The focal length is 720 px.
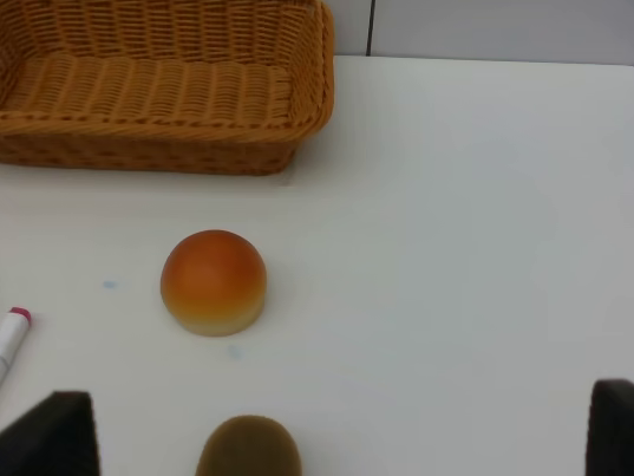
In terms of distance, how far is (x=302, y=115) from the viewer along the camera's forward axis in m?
0.538

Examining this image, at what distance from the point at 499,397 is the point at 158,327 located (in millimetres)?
213

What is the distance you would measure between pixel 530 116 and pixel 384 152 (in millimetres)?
137

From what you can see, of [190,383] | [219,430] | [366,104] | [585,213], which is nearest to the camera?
[219,430]

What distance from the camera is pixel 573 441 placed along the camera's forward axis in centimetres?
41.2

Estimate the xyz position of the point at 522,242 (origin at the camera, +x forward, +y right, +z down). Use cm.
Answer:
(51.3, 14.7, 0.3)

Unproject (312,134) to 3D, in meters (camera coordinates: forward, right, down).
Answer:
(0.497, -0.003, -0.072)

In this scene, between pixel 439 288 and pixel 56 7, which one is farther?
pixel 56 7

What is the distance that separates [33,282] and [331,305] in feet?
0.639

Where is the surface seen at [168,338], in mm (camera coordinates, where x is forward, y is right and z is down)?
(449, -92, 62)

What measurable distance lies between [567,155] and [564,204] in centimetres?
5.9

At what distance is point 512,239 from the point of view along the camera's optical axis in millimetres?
515

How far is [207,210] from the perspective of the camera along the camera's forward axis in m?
0.524

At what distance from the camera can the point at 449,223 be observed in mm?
523

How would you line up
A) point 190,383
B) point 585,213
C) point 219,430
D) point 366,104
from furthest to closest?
1. point 366,104
2. point 585,213
3. point 190,383
4. point 219,430

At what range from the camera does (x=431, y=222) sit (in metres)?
0.524

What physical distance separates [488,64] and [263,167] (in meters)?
0.254

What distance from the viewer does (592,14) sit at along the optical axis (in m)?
0.619

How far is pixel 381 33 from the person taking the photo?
0.643m

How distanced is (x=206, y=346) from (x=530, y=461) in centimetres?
20.1

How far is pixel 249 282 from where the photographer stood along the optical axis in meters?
0.438

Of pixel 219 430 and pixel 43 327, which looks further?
pixel 43 327

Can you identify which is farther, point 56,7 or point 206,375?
point 56,7
